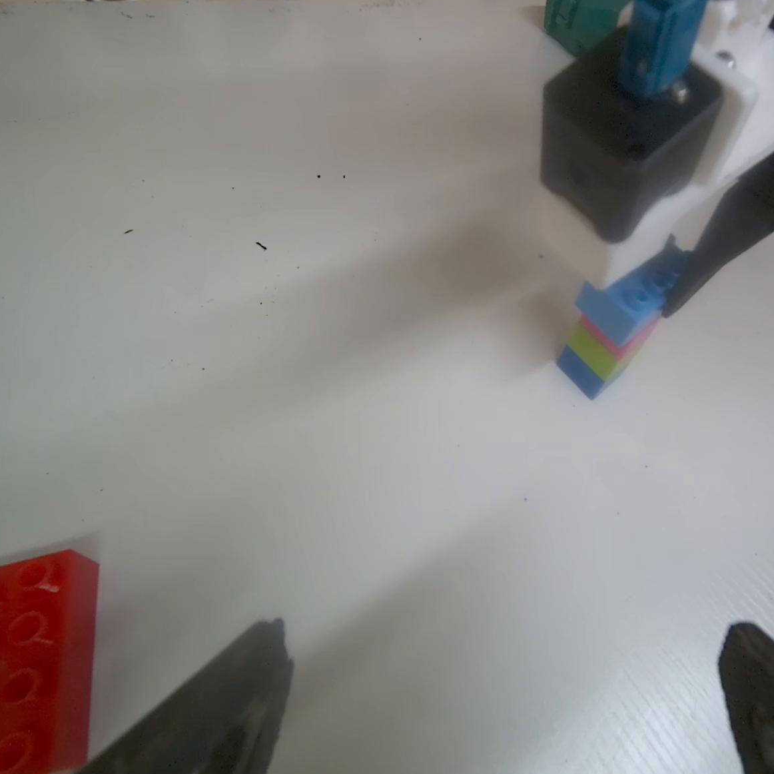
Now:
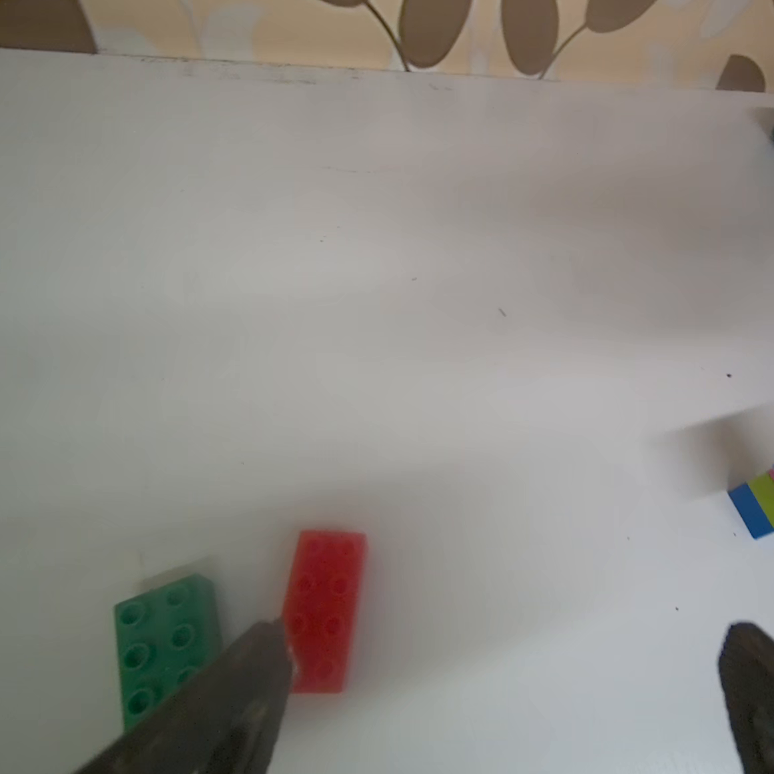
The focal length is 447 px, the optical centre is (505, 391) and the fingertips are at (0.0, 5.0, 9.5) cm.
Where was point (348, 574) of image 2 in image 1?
[41, 611]
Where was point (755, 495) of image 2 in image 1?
[578, 353]
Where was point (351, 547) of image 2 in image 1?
[40, 574]
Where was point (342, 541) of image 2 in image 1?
[22, 570]
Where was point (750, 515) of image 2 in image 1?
[580, 376]
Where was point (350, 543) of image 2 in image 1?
[39, 569]
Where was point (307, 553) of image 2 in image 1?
out of view
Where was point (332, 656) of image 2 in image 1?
[25, 729]
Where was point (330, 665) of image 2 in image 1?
[22, 744]
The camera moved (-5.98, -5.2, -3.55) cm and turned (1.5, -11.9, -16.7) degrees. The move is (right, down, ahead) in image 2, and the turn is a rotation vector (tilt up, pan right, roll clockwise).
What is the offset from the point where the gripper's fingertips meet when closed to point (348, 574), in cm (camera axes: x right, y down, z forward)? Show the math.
Match in image 1: (41, 611)
Lens distortion: small
With the camera's turn undone = (41, 611) rotated by (-1.5, 11.9, 16.7) degrees = (163, 478)
Parallax in x = 163 − 348 = -185 px
Pixels from centre = 163 − 505 = -342 px
Depth = (focal length × move right − pixels from centre × move ahead) / parallax = (447 × (-5.98) − (-342) × (-3.55)) / (-185) = (-2673.06 − 1214.1) / (-185) = -3887.16 / (-185) = 21.0 cm
Right of the camera ≈ -7.4 cm
Down from the camera ≈ 8.1 cm
From the fingertips = (right, down, depth) − fingertips = (-7.4, 8.1, 21.0) − (0.0, 5.0, 9.5) = (-7.4, 3.1, 11.5) cm
Is that point where the fingertips would close? no
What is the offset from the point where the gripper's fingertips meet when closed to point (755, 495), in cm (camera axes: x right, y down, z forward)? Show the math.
Match in image 1: (578, 353)
Lens distortion: small, but non-square pixels can throw off triangulation
Depth ≈ 28.0 cm
Right of the camera ≈ 15.7 cm
Down from the camera ≈ 6.1 cm
From the fingertips = (right, down, depth) − fingertips = (15.7, 6.1, 28.0) − (0.0, 5.0, 9.5) = (15.7, 1.1, 18.5) cm
Is that point where the fingertips would close? no
